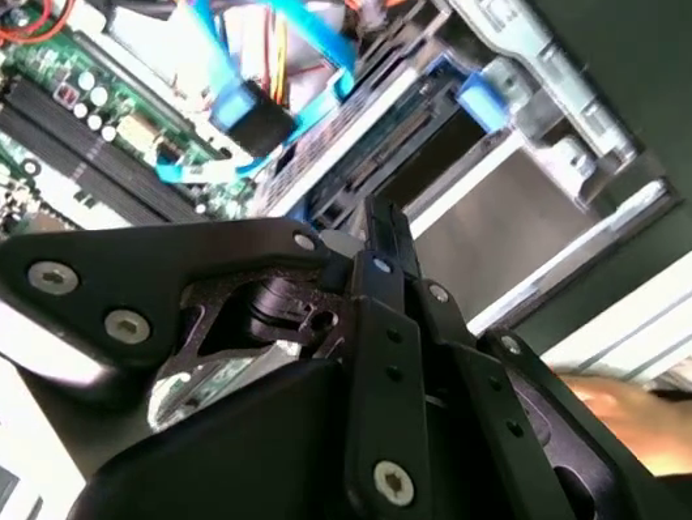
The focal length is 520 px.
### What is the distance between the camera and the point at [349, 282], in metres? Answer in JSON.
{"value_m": 0.120}

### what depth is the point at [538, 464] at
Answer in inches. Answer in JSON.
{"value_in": 3.2}

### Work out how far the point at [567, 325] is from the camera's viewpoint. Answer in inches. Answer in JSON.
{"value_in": 7.2}

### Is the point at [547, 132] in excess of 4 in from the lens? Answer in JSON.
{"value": true}

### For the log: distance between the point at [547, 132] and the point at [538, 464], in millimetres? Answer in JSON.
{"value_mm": 122}

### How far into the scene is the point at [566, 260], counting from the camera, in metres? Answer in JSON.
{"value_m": 0.178}

